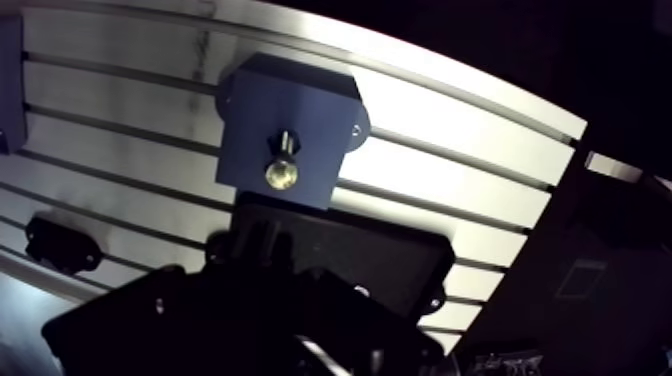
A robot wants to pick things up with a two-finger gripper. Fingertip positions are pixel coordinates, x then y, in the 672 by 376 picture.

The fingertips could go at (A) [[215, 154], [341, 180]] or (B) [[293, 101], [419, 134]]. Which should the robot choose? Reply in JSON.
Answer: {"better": "A", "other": "finger_hits_object"}

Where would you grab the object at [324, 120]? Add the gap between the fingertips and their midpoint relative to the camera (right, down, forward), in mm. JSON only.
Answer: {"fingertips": [[217, 118], [355, 153]], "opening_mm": 90, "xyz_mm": [-28, -39, 234]}

